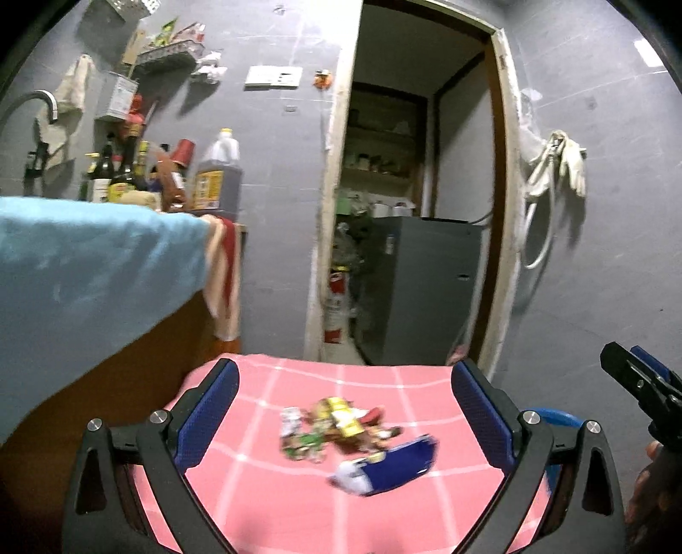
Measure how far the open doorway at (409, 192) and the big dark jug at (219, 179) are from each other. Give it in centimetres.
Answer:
179.1 centimetres.
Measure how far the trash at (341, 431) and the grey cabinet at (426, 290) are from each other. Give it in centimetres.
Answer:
104.9 centimetres.
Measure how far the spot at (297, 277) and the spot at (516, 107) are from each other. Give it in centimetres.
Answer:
114.1 centimetres.
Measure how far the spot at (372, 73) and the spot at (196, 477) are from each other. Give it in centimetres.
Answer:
241.2 centimetres.
